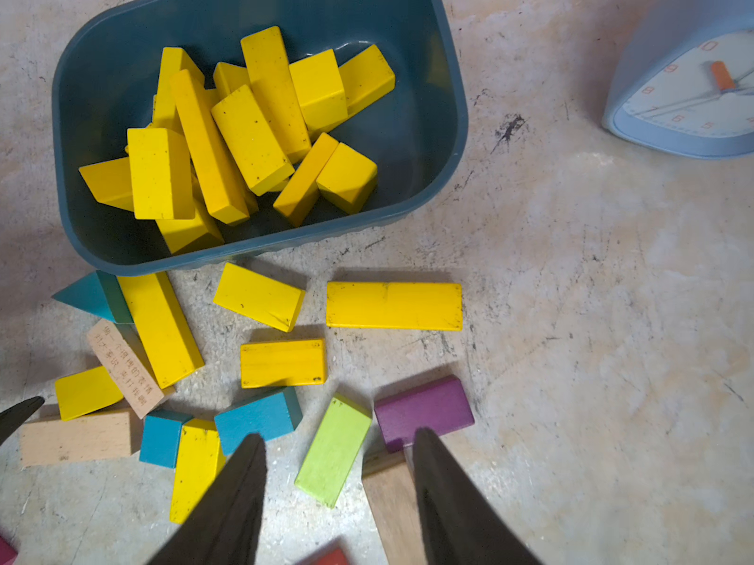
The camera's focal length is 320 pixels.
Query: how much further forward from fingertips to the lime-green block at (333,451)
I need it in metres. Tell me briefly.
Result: 0.077 m more.
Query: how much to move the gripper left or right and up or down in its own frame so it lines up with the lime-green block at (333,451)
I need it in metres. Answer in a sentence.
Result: The gripper should go 0.002 m to the left and 0.102 m down.
